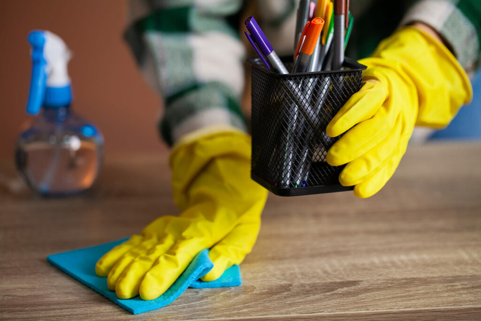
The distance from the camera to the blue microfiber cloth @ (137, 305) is 653mm.
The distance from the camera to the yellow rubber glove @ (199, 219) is 749mm.
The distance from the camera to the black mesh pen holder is 662mm.
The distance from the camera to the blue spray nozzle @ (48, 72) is 880mm.
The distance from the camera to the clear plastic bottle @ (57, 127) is 915mm.
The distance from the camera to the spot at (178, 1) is 936mm.
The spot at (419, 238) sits 784mm from the camera.
